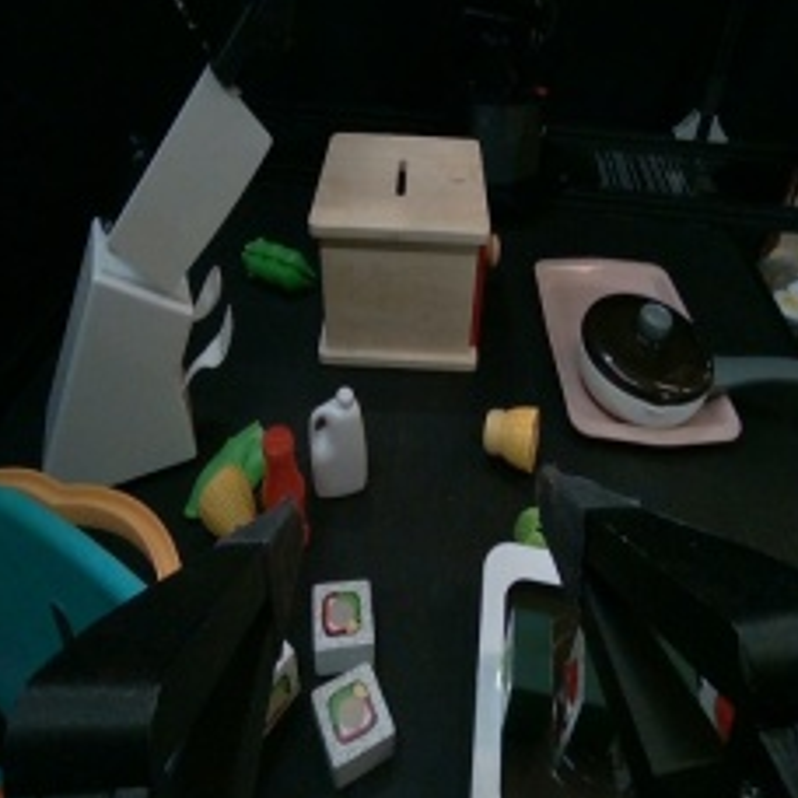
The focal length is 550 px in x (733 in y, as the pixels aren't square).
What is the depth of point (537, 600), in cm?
33.3
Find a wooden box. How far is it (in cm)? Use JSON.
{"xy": [400, 225], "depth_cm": 43.3}
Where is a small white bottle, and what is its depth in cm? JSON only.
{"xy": [341, 460], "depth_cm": 39.1}
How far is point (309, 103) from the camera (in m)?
0.852
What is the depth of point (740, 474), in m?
0.439
